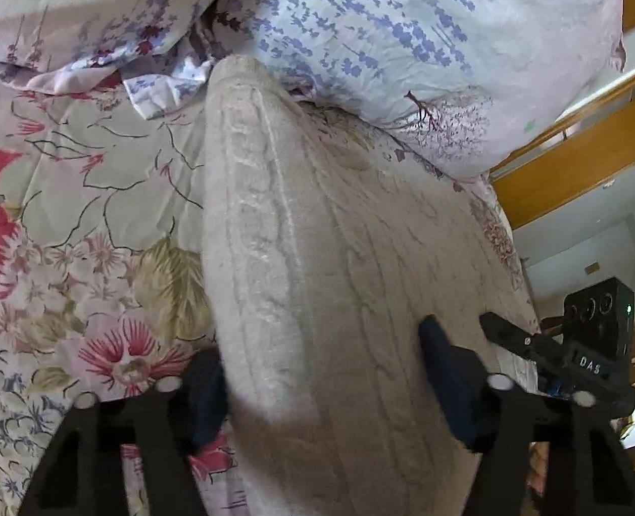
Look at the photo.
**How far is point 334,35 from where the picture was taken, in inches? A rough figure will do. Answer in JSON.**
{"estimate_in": 6}

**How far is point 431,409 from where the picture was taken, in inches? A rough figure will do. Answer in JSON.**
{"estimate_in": 4}

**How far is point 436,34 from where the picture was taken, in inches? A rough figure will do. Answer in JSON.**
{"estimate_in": 6}

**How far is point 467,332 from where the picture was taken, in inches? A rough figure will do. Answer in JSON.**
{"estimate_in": 7}

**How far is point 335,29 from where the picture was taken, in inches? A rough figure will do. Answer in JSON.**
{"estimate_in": 6}

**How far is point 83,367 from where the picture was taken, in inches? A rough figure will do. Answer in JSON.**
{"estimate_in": 3}

